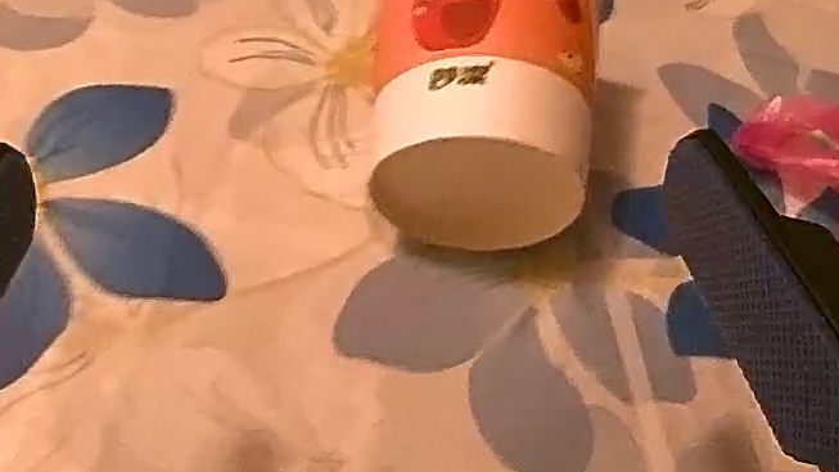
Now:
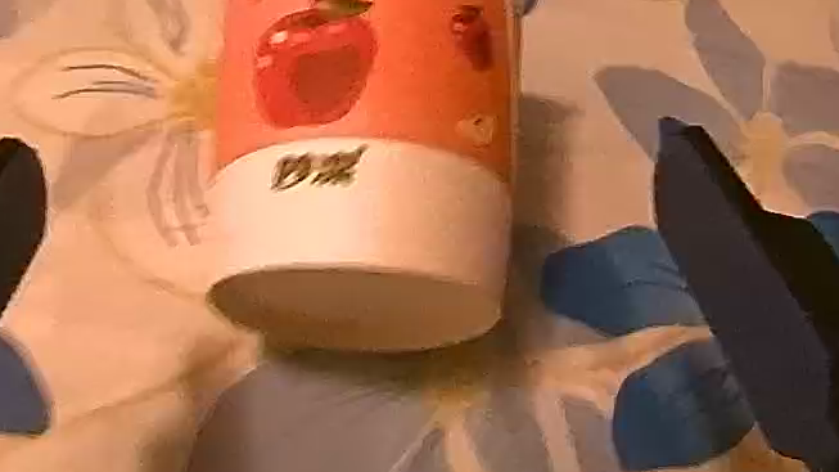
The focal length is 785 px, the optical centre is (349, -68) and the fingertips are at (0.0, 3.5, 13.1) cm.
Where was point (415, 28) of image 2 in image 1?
out of view
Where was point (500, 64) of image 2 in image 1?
[586, 26]
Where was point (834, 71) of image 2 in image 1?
out of view
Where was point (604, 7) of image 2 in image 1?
[667, 19]
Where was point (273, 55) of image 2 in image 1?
[426, 5]
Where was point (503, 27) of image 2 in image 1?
[588, 3]
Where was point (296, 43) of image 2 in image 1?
out of view
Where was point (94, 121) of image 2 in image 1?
[263, 78]
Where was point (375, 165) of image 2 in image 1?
[501, 74]
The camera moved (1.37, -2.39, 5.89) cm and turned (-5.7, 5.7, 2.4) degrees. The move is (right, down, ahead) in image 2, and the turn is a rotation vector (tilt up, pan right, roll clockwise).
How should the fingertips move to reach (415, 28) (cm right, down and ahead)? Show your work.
Match in image 1: out of view, so can't triangulate
Depth by eye ≈ 14.0 cm
Right of the camera = (x − centre x) × depth ÷ focal length = (415 − 349) × 14.0 ÷ 785 = 1.2 cm
Down from the camera = (y − centre y) × depth ÷ focal length = (28 − (-68)) × 14.0 ÷ 785 = 1.7 cm
From the fingertips = (right, down, depth) − fingertips = (1.2, 1.7, 14.0) − (0.0, 3.5, 13.1) = (1.2, -1.8, 0.9) cm
Would closing now pinch that exact spot? maybe
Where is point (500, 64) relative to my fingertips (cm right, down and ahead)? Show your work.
Match in image 1: (586, 26)
Lens distortion: small
With the camera's turn undone = (586, 26) rotated by (5.7, -5.7, -2.4) degrees = (504, -62)
Parallax in y = -62 − 64 = -126 px
Pixels from centre = -62 − (-68) = 6 px
Depth = (focal length × move down − pixels from centre × move ahead) ÷ parallax = (785 × (-2.39) − 6 × 5.89) ÷ (-126) = (-1876.15 − 35.34) ÷ (-126) = -1911.49 ÷ (-126) = 15.2 cm
Right of the camera = (x − centre x) × depth ÷ focal length = (500 − 349) × 15.2 ÷ 785 = 2.9 cm
Down from the camera = (y − centre y) × depth ÷ focal length = (64 − (-68)) × 15.2 ÷ 785 = 2.6 cm
From the fingertips = (right, down, depth) − fingertips = (2.9, 2.6, 15.2) − (0.0, 3.5, 13.1) = (2.9, -0.9, 2.1) cm
Would closing now pinch that exact spot? no
